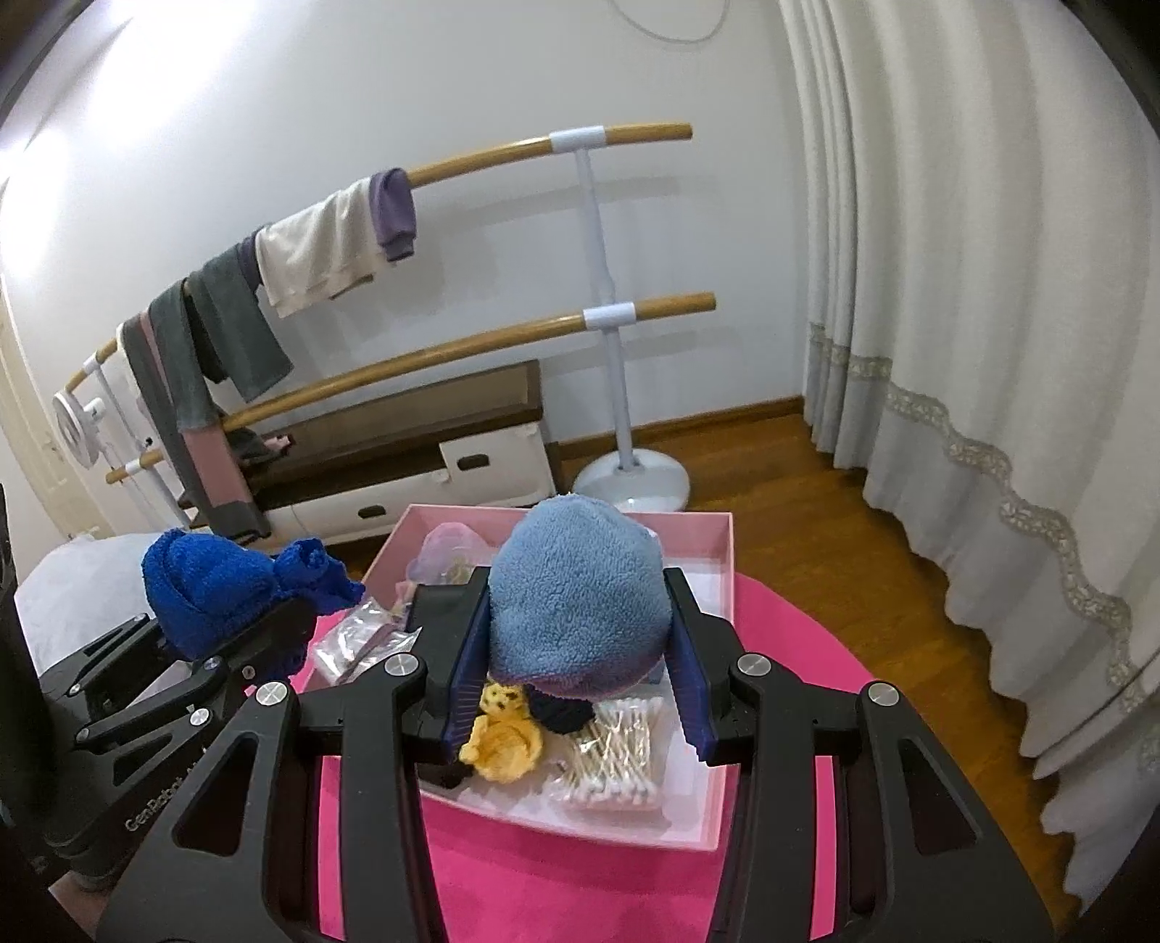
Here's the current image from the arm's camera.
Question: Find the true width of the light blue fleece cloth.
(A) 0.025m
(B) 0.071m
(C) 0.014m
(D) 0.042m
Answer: D

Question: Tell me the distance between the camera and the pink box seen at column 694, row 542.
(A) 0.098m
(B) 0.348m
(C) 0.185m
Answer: B

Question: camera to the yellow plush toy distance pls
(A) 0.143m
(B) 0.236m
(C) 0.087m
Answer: B

